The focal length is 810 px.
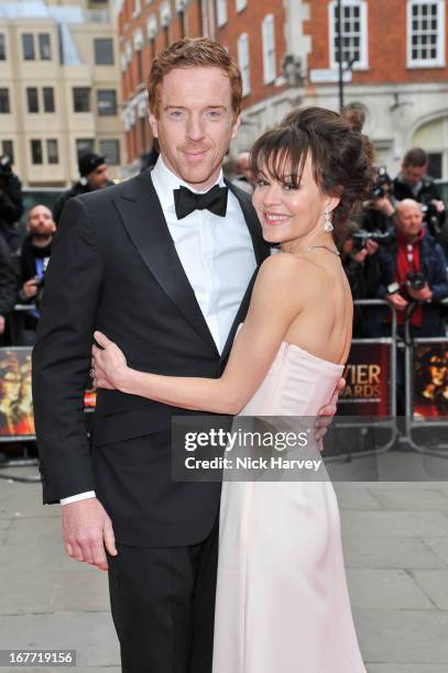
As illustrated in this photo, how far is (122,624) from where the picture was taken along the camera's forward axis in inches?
86.7

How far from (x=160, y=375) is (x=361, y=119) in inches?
38.4

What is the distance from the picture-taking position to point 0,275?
257 inches

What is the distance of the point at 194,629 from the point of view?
7.70 ft

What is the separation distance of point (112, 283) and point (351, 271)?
498 cm

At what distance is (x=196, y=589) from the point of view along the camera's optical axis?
7.57 ft

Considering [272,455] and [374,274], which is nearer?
[272,455]

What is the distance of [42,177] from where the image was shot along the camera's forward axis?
56000 millimetres

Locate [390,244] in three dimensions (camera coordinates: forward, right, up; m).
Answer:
(7.00, 1.44, 0.80)

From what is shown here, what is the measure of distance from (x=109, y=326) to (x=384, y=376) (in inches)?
195

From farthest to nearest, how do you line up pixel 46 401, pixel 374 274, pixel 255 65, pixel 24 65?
pixel 24 65
pixel 255 65
pixel 374 274
pixel 46 401

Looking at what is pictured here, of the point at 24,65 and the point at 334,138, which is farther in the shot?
the point at 24,65

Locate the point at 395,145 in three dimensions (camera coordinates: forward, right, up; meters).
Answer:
(25.70, 5.45, 6.07)

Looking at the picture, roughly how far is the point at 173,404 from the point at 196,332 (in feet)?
0.67

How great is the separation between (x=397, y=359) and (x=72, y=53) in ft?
186

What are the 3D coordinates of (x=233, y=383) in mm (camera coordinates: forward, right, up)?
(2078, 25, -120)

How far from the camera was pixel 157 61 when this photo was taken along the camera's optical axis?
2242 millimetres

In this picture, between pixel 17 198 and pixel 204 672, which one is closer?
pixel 204 672

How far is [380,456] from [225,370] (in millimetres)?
5027

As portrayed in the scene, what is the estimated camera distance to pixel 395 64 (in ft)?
86.1

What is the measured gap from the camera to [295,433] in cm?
219

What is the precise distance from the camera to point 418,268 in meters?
7.03

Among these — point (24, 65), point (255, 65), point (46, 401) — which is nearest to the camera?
point (46, 401)
